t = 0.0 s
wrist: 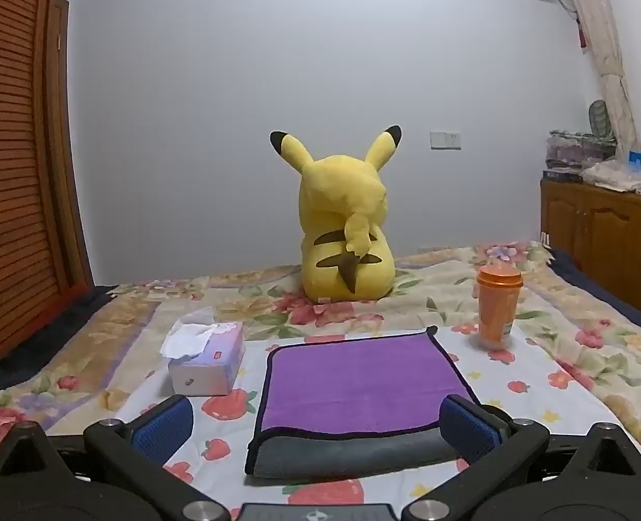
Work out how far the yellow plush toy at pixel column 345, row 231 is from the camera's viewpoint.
That's 34.8 in.
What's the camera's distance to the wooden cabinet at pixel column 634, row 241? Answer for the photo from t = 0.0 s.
Looks like 47.4 in.
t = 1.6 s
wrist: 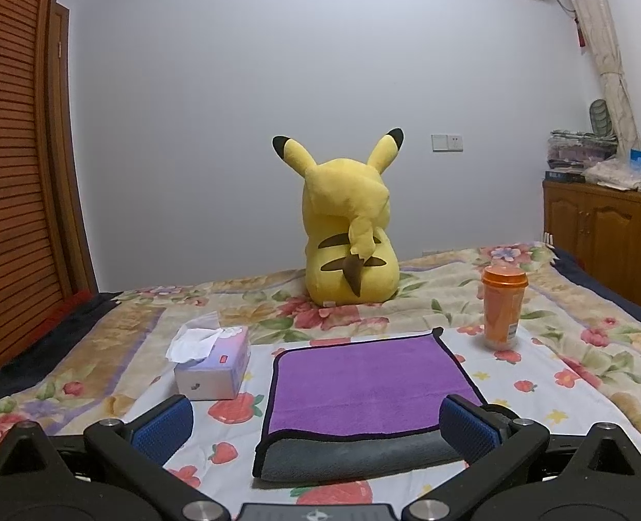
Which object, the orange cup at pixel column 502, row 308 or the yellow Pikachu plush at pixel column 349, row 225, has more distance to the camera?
It's the yellow Pikachu plush.
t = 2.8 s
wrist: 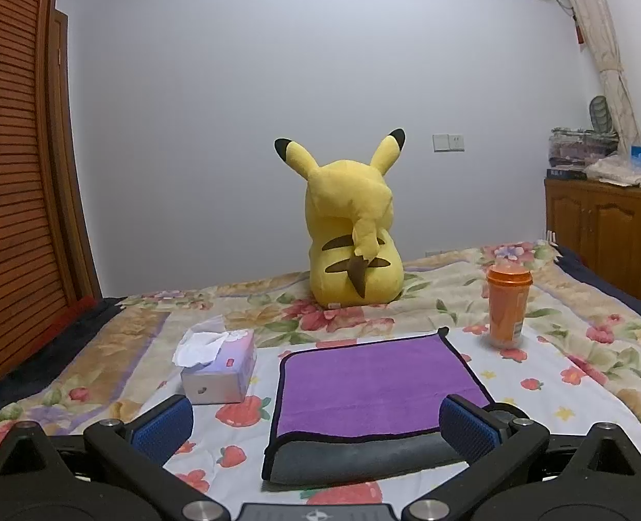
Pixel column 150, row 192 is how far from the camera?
The camera is 72.9 in from pixel column 150, row 192.
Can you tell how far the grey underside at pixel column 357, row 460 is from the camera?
Depth: 14.2 in.
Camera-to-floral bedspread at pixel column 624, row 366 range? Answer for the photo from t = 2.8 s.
That's 19.1 in.
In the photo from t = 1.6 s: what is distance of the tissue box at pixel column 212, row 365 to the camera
Approximately 20.7 in.
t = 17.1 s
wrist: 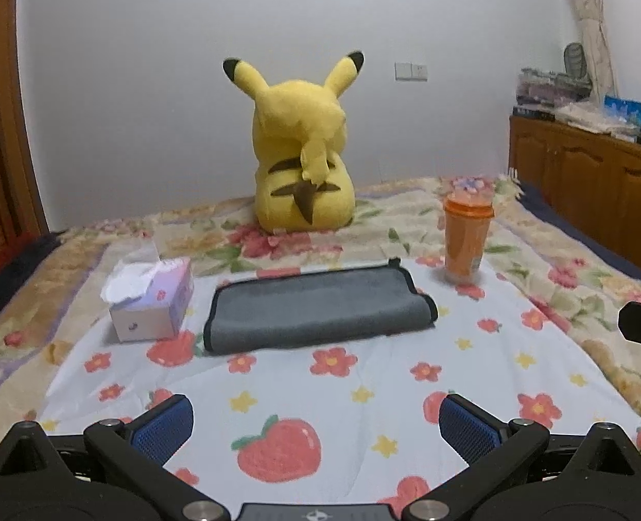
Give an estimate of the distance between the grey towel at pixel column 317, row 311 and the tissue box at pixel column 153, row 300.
Straight line: 8.7 in.
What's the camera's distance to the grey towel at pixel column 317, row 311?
Depth: 20.3 in.
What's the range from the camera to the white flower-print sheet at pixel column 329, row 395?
The camera is 15.1 in from the white flower-print sheet at pixel column 329, row 395.
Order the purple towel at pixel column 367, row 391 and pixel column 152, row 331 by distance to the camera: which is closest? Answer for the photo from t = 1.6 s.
Pretty sure it's the purple towel at pixel column 367, row 391.
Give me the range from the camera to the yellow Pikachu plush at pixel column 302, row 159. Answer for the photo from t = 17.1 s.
About 31.8 in.
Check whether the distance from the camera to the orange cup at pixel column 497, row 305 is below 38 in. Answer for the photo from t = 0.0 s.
Yep
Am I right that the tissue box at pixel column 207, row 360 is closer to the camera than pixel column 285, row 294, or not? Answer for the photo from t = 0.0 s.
Yep
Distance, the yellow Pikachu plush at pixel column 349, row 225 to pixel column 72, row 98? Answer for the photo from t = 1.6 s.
That's roughly 73.5 in.
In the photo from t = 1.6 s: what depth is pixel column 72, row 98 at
66.7 in from the camera.
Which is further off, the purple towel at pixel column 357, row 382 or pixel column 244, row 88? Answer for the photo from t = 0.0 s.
My answer is pixel column 244, row 88.
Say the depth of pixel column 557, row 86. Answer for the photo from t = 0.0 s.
It's about 69.9 in away.
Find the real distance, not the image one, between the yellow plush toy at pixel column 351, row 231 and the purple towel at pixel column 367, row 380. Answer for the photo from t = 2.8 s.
Roughly 17.2 in.
